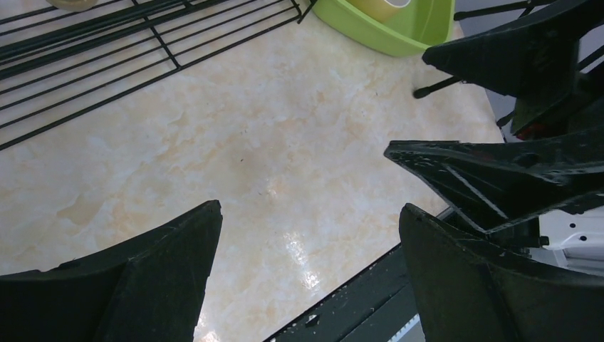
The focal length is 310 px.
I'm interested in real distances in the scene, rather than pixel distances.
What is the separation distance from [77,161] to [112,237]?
3.63 inches

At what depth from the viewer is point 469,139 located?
64.9 cm

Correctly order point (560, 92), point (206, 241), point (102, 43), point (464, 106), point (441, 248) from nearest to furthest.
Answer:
point (441, 248) < point (206, 241) < point (560, 92) < point (102, 43) < point (464, 106)

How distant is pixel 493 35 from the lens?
0.672 feet

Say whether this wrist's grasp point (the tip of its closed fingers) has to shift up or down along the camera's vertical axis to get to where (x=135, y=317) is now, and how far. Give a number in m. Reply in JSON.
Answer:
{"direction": "down", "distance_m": 0.018}

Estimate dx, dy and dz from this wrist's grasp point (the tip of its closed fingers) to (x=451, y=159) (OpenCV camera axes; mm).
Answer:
(80, -26, 19)

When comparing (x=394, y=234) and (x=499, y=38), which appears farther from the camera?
(x=394, y=234)

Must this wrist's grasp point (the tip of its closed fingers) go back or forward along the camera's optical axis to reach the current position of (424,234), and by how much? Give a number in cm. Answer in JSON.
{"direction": "back", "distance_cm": 3.3}

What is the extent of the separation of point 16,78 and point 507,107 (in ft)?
2.743

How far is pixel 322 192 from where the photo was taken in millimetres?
469

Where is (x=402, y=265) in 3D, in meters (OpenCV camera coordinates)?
(0.160, 0.159, 0.518)

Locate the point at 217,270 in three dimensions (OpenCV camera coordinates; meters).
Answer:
(-0.113, 0.125, 0.387)

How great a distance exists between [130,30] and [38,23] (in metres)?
0.088

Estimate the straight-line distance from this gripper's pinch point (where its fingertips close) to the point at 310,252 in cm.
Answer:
31.4

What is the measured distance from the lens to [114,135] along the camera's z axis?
353mm

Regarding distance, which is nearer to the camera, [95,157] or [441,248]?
[441,248]

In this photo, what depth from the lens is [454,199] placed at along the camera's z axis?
191 millimetres

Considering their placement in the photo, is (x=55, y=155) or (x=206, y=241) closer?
(x=206, y=241)

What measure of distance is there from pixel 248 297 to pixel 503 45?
14.90 inches

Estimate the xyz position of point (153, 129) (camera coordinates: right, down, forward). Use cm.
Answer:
(-18.7, -5.1, 37.3)

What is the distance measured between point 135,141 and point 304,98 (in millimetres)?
242

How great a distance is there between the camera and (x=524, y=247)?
45.4 centimetres

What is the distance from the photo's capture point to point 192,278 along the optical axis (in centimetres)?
11.5

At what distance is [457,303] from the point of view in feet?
0.296

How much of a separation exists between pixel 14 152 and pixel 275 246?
305 millimetres

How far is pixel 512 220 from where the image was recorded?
167mm

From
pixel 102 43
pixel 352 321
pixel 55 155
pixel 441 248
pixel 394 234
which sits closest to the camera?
pixel 441 248
